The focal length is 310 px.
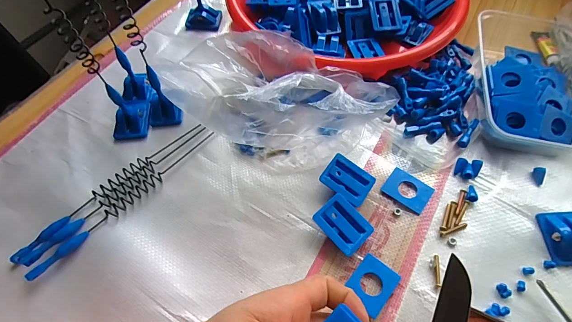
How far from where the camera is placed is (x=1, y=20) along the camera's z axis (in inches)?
35.55

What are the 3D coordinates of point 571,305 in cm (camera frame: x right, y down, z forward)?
(22.5, 11.4, 24.5)

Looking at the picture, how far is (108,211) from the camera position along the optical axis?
0.285m

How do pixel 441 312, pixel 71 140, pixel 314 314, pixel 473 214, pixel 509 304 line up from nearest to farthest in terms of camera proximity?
1. pixel 441 312
2. pixel 314 314
3. pixel 509 304
4. pixel 473 214
5. pixel 71 140

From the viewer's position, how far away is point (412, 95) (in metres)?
0.334

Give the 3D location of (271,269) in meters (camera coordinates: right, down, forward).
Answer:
(-0.012, 0.092, 0.263)

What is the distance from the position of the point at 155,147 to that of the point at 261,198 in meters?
0.129

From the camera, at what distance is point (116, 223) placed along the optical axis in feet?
0.924

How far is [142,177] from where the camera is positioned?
304 mm

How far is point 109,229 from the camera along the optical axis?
0.279m

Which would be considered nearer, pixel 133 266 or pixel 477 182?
pixel 133 266

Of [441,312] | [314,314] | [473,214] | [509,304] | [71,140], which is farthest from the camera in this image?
[71,140]

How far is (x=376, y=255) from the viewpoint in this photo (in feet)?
0.869

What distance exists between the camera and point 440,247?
0.268 m

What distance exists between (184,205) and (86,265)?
0.304 ft

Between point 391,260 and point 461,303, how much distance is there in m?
0.110

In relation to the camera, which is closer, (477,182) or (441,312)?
(441,312)

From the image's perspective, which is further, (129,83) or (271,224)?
(129,83)

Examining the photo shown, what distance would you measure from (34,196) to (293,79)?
0.271 m

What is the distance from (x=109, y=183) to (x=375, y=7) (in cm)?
35.6

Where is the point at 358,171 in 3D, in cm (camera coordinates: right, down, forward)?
(6.8, 1.0, 29.1)

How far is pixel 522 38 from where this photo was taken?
0.395 m

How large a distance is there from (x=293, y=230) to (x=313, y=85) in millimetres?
138
